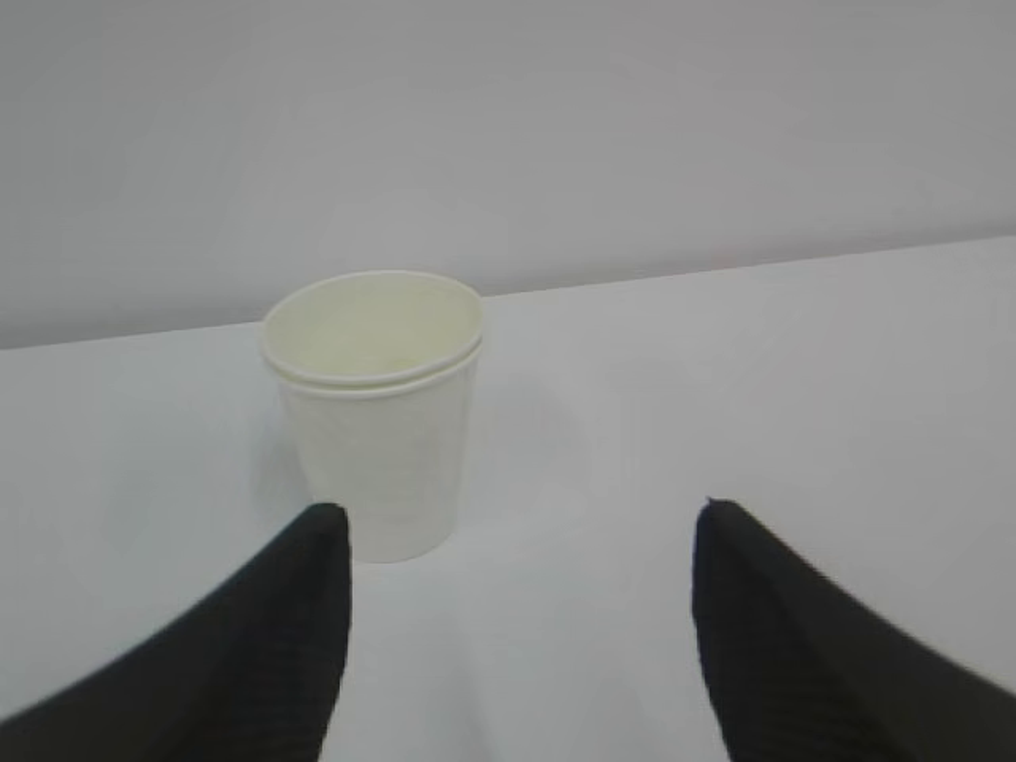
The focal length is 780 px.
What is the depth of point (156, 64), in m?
0.37
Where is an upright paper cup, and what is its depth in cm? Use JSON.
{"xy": [375, 418], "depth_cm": 24.3}
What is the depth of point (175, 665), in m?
0.07
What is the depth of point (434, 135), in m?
0.42
